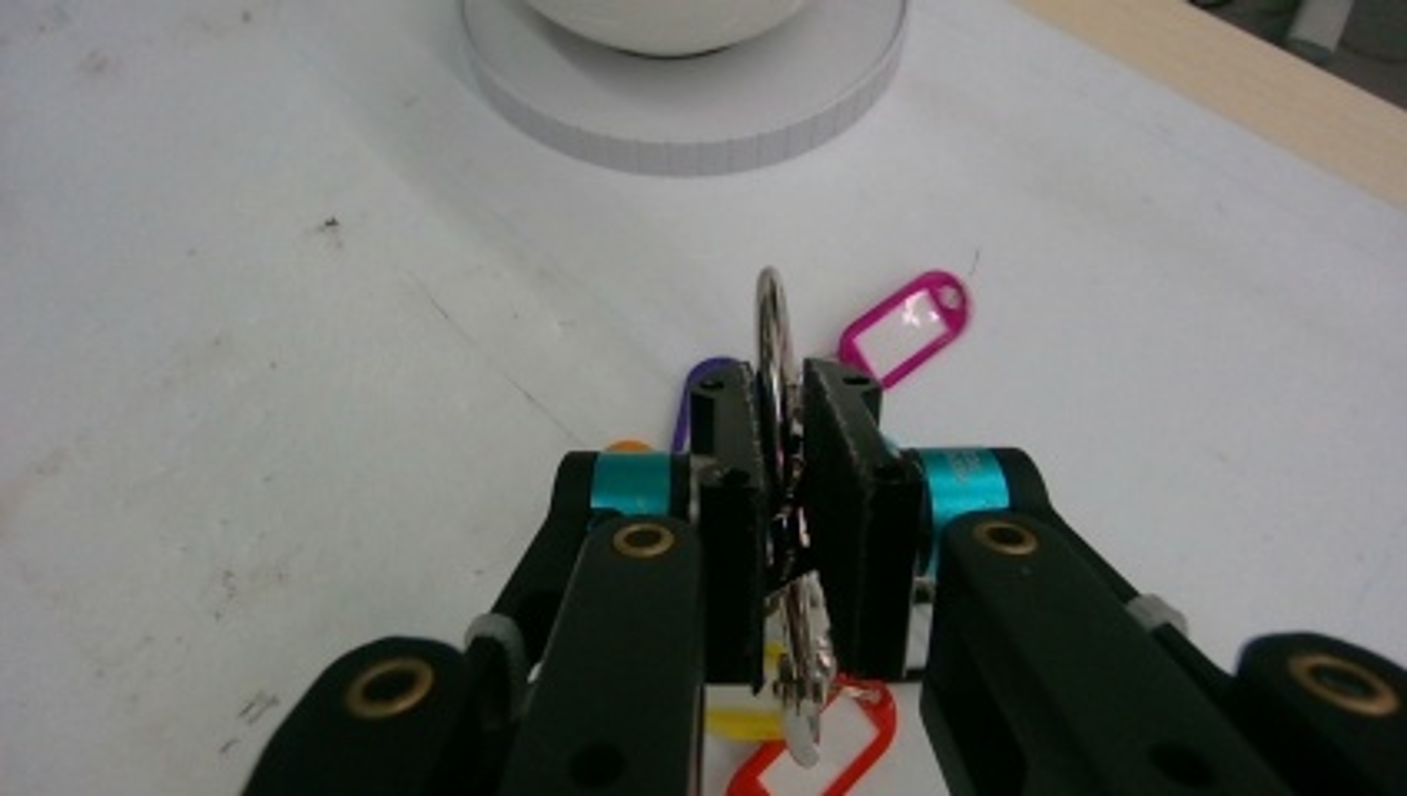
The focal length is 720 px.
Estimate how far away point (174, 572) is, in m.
0.187
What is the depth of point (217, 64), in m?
0.267
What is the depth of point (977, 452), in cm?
8.6
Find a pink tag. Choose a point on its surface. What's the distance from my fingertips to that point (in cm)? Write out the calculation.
Where the fingertips would meet: at (760, 438), depth ≈ 11.2 cm
Pink tag: at (907, 330), depth ≈ 21.8 cm
Ahead = object depth - fingertip depth = 21.8 - 11.2 = 10.6 cm
Right of the fingertips ≈ 5.3 cm
Down from the fingertips ≈ -2.7 cm
Total distance = √(ahead² + right² + down²) = √(10.6² + 5.3² + (-2.7)²) = 12.2 cm
